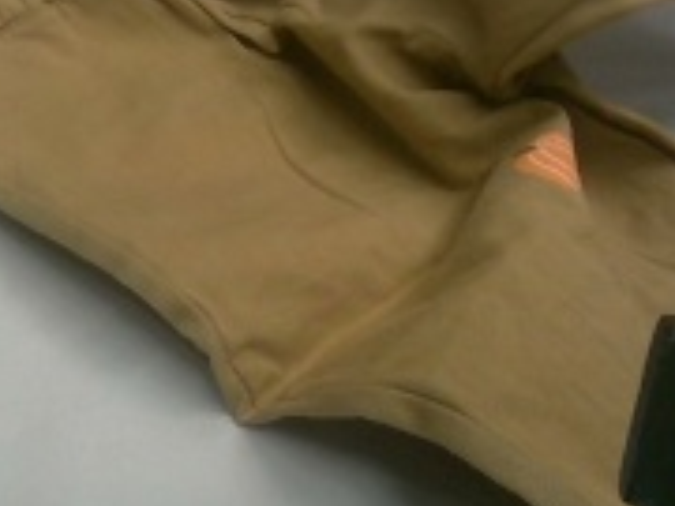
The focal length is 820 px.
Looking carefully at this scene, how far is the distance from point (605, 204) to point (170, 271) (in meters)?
0.14

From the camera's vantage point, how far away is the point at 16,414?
179mm

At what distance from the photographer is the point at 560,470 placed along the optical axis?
16.8 centimetres

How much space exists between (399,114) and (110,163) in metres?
0.10

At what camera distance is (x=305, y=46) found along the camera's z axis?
0.32m

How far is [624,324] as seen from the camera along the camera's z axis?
8.18 inches

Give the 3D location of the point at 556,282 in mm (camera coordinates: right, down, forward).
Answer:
(50, 8, 209)

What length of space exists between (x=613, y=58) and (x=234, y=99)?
0.17 m

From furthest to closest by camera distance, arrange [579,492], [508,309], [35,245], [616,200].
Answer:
[616,200], [35,245], [508,309], [579,492]

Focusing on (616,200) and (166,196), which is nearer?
(166,196)

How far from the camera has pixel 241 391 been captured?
194 millimetres

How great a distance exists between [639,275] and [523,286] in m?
0.06

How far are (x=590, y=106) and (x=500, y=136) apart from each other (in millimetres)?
38

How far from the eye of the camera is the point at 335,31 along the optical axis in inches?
11.89

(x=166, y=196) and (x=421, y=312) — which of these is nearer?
(x=421, y=312)

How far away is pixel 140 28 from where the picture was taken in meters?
0.32

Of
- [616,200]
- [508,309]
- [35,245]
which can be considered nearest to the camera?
[508,309]

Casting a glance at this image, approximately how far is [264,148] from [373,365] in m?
0.11

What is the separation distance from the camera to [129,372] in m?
0.20

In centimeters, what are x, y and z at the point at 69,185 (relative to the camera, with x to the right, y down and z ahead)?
(-8.1, -2.1, 24.0)

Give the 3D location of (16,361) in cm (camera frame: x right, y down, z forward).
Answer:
(-7.9, 2.7, 19.0)

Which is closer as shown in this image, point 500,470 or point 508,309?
point 500,470

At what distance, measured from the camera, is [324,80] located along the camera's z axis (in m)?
0.31
